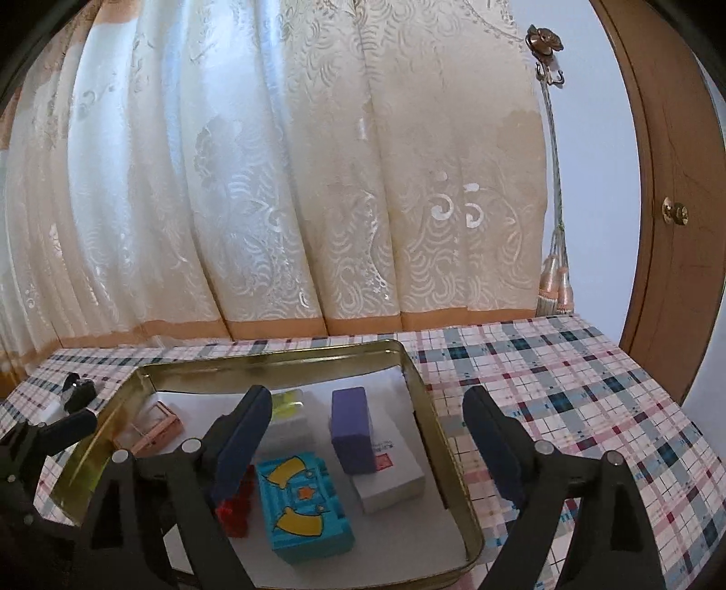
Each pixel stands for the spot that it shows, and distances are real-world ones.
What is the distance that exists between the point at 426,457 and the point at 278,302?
258 mm

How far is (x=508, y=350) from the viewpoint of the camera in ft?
0.985

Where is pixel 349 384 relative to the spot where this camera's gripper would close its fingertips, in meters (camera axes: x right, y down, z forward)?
(-0.017, 0.030, 0.124)

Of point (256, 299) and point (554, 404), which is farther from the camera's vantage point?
point (256, 299)

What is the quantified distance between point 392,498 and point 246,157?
1.123ft

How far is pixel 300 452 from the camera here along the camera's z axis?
156mm

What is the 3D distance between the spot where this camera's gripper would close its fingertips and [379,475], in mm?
61

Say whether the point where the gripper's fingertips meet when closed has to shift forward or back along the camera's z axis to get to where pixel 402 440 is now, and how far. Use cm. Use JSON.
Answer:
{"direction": "forward", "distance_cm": 3.7}

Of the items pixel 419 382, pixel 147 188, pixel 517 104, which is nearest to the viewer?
pixel 419 382

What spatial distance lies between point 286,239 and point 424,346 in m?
0.206

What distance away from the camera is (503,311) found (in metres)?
0.354

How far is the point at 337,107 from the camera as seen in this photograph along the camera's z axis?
24.3 cm

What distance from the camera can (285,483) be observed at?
0.135 m

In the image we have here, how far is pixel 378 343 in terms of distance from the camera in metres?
0.253

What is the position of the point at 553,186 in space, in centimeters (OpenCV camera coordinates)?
(28.0, -18.8, 31.5)

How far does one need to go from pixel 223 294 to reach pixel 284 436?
0.263 m

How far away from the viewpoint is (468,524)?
101mm

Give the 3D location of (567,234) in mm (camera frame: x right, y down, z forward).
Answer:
(321, -124, 347)

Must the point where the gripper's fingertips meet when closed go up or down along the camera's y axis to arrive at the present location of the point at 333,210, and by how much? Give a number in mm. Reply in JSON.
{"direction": "up", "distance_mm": 152}

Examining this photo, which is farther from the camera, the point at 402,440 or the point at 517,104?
the point at 517,104

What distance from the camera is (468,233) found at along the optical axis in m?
0.299

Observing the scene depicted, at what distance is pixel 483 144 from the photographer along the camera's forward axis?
0.815 ft

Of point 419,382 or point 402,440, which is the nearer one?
point 402,440

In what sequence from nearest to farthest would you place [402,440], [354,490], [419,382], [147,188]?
1. [354,490]
2. [402,440]
3. [419,382]
4. [147,188]

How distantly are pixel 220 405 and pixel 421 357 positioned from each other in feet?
0.733

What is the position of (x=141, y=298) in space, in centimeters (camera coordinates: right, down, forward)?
(-38.9, -2.5, 36.6)

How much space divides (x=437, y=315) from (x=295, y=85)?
0.343 metres
